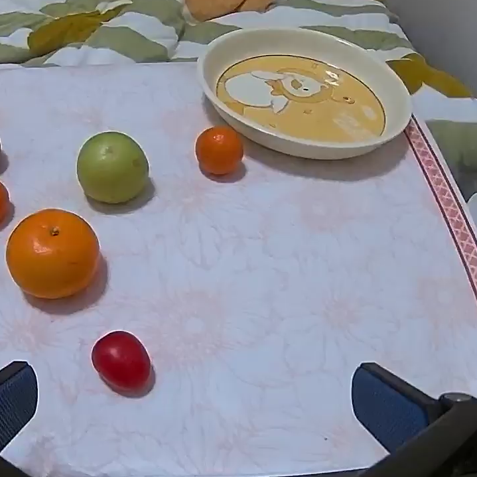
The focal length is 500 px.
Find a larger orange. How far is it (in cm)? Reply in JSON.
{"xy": [52, 250], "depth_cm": 28.7}
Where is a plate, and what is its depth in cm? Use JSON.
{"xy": [237, 46], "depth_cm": 47.1}
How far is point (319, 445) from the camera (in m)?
0.261
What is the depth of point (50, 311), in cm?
30.7
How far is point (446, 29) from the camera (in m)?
0.977
